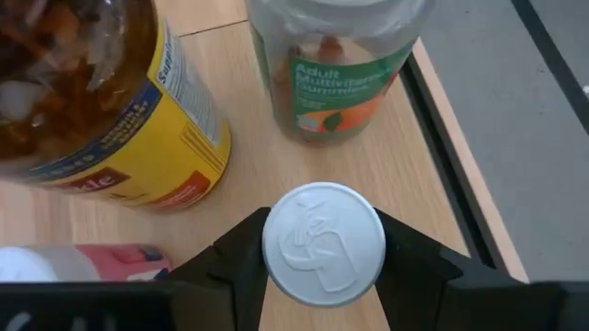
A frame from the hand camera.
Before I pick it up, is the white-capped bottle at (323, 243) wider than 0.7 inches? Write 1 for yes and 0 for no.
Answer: 1
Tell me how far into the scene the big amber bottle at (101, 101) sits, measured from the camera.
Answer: 2.8 inches
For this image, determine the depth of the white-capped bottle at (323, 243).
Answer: 3.2 inches
